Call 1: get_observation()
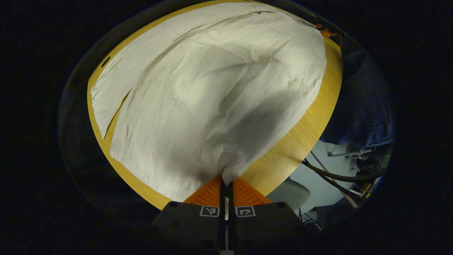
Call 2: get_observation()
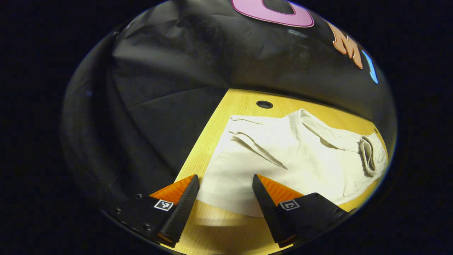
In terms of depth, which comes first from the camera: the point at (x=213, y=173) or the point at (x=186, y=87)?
the point at (x=213, y=173)
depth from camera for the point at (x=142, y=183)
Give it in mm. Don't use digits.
two hundred eighty-three millimetres
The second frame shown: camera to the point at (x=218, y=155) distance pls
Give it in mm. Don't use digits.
two hundred three millimetres
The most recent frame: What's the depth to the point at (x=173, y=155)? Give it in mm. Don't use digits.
five hundred six millimetres
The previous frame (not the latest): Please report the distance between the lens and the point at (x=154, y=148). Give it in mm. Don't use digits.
one hundred forty-seven millimetres
